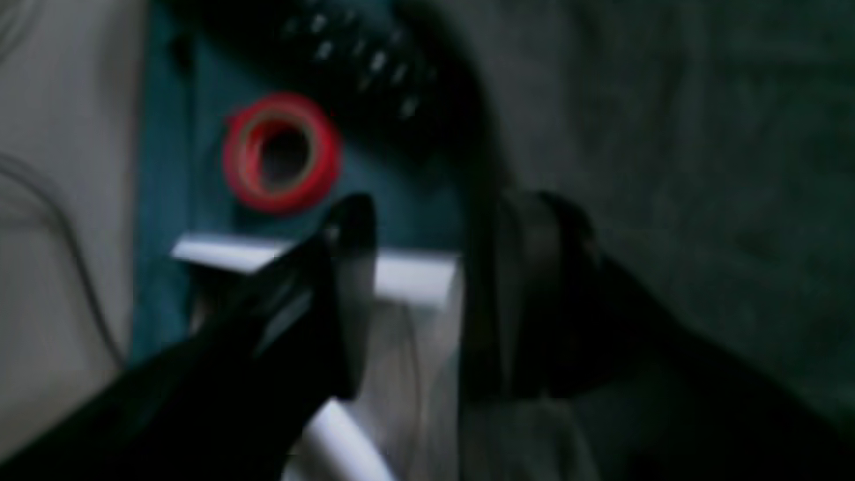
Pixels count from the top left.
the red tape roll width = 50 mm
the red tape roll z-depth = 205 mm
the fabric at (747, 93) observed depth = 194 mm
